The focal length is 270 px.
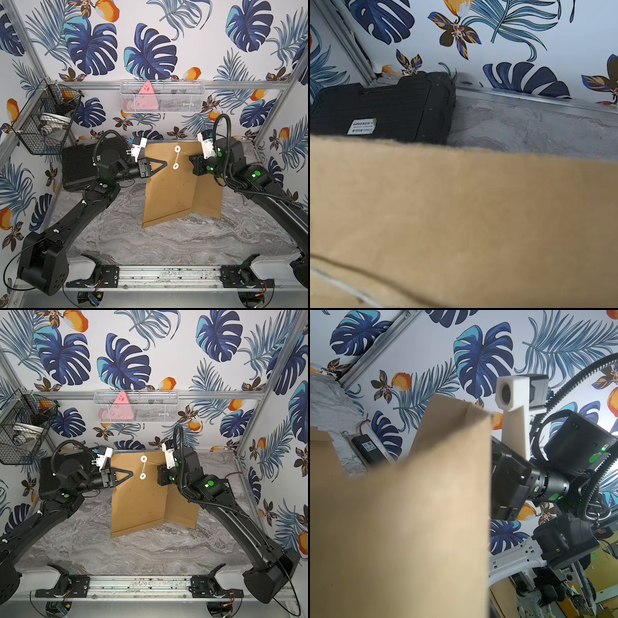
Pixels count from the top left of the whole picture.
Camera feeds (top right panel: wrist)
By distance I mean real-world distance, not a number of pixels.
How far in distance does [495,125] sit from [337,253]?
535 mm

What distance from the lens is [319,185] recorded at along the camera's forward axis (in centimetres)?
7.6

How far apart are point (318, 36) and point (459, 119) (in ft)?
1.405

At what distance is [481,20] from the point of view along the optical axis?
1.855 feet

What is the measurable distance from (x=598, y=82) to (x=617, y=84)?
0.111ft

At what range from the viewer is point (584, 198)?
0.218 ft

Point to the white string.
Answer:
(368,299)

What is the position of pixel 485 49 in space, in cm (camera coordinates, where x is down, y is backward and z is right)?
(-21.5, -61.9, 4.8)

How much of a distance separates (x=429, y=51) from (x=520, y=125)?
1.001 ft

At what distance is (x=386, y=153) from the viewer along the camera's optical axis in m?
0.071

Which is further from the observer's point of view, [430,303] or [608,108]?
[608,108]

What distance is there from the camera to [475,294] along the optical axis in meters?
0.077

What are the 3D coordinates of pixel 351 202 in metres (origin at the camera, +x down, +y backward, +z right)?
(0.013, -0.076, -0.032)

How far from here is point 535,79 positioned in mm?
612

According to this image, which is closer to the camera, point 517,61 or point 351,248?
point 351,248

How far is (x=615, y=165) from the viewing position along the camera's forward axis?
2.52 inches

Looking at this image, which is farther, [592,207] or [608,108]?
[608,108]

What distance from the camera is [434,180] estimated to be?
71 mm
